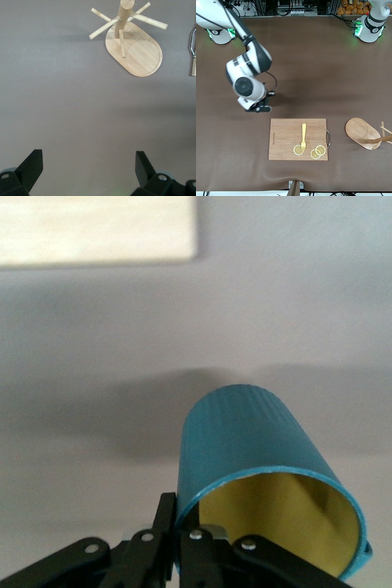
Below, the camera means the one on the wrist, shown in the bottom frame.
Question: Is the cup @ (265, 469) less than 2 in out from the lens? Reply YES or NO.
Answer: NO

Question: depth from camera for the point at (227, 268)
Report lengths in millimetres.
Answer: 230

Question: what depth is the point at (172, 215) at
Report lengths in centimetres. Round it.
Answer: 21

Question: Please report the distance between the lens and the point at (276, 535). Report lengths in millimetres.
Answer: 177

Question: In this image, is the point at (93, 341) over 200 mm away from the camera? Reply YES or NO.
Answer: YES

